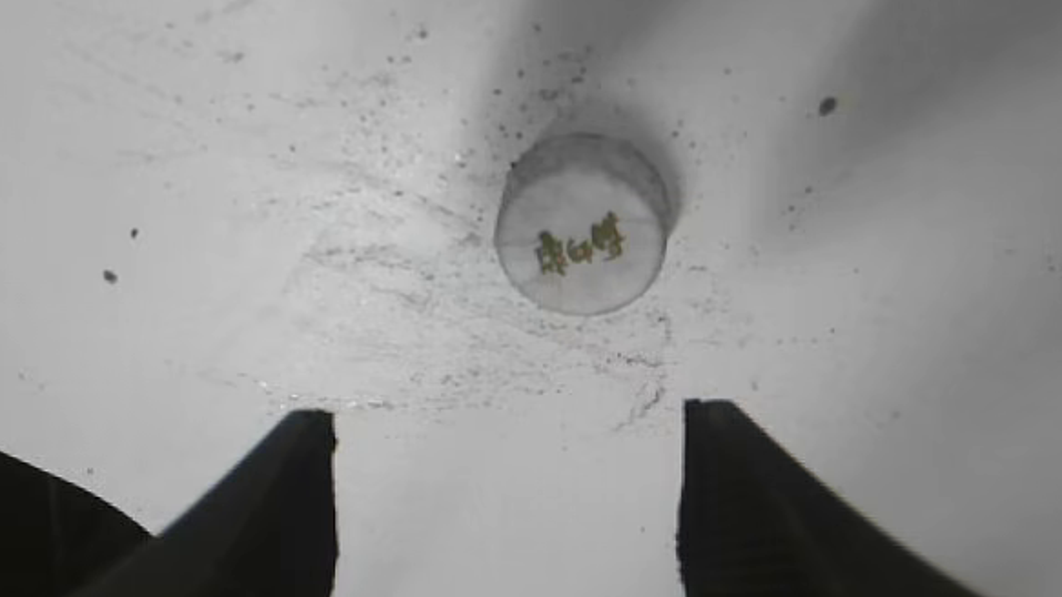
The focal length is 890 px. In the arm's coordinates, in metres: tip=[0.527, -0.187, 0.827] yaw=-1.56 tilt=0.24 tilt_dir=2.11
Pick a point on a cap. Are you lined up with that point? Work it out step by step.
Cap: at (580, 224)
Spot straight below the gripper: (553, 314)
Error right in the image ~ 0.004 m
Error up in the image ~ 0.018 m
Image right, in the arm's axes = (cos(yaw), sin(yaw)) = (cos(-1.56), sin(-1.56)) = (0.011, -1.000)
Image up, in the arm's axes = (-sin(yaw), cos(yaw)) = (1.000, 0.011)
Move = error right * image right + error up * image up = 0.004 * (0.011, -1.000) + 0.018 * (1.000, 0.011) = (0.018, -0.004) m
Goal = tip + move = (0.527, -0.187) + (0.018, -0.004) = (0.545, -0.191) m
Length of the move = sqrt(0.018**2 + (-0.004)**2) = 0.018 m
Lined up (within 0.02 m)? 0.018 < 0.02, so yes
